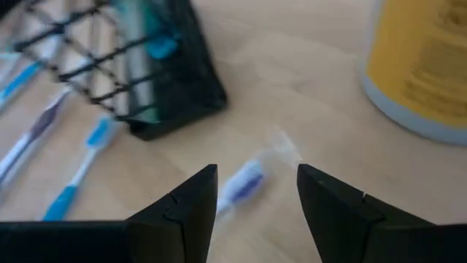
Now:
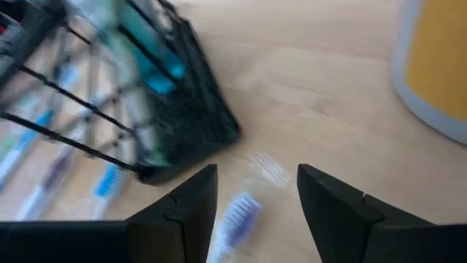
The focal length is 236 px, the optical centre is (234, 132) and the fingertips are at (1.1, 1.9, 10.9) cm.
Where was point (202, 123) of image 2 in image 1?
[194, 88]
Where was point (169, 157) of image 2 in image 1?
[161, 115]
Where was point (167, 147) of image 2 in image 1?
[160, 106]
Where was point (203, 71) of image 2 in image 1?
[198, 43]
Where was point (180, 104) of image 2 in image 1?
[175, 69]
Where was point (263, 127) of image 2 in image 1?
[246, 98]
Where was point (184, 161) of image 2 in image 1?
[175, 120]
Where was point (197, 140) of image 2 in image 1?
[188, 103]
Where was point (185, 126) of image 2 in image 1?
[179, 90]
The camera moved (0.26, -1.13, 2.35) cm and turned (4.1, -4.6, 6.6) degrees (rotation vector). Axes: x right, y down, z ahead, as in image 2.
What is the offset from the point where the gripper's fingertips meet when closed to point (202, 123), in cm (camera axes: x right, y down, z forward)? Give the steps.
Match in image 1: (194, 88)
Lens distortion: small, but the point shifts too little to triangulate reliably
Depth ≈ 16.7 cm
Right of the camera = (x - centre x) * depth / focal length = (202 - 234) * 16.7 / 236 = -2.3 cm
Down from the camera = (y - centre y) * depth / focal length = (123 - 132) * 16.7 / 236 = -0.6 cm
Offset = (right, down, depth) - fingertips = (-2.3, -0.6, 16.7) - (1.1, 1.9, 10.9) = (-3.4, -2.5, 5.8) cm
Between the fingers? no
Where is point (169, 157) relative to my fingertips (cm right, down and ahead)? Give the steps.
Match in image 1: (161, 115)
Lens distortion: small
With the camera's turn undone = (161, 115) rotated by (-4.1, 4.6, -6.6) degrees = (181, 139)
Parallax in y = 139 - 157 = -18 px
Pixels from centre = 139 - 132 = 7 px
Depth = (focal length * move down - pixels from centre * move ahead) / parallax = (236 * (-1.13) - 7 * 2.35) / (-18) = (-266.68 - 16.45) / (-18) = -283.13 / (-18) = 15.7 cm
Right of the camera = (x - centre x) * depth / focal length = (169 - 234) * 15.7 / 236 = -4.3 cm
Down from the camera = (y - centre y) * depth / focal length = (157 - 132) * 15.7 / 236 = 1.7 cm
Offset = (right, down, depth) - fingertips = (-4.3, 1.7, 15.7) - (1.1, 1.9, 10.9) = (-5.4, -0.2, 4.8) cm
Between the fingers? no
